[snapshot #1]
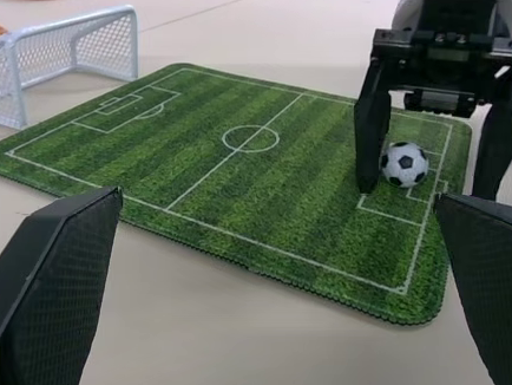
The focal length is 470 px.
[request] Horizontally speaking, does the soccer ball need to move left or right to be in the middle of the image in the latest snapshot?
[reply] Left
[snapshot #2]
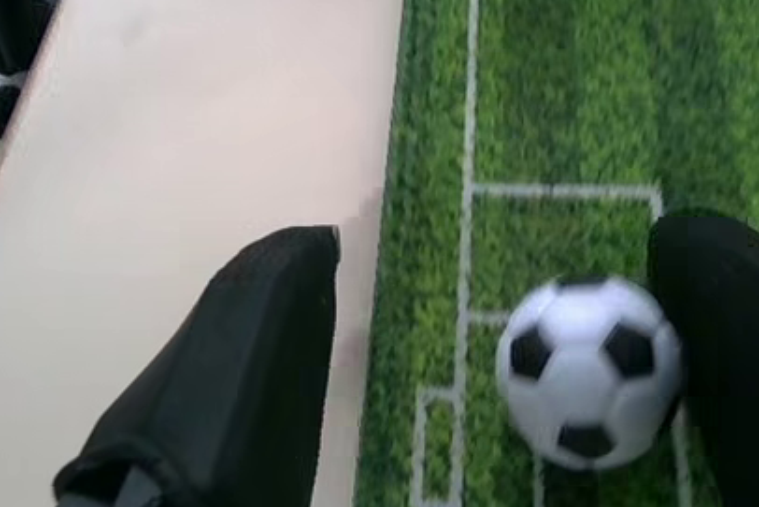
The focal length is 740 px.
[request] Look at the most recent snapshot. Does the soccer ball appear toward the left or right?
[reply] Right
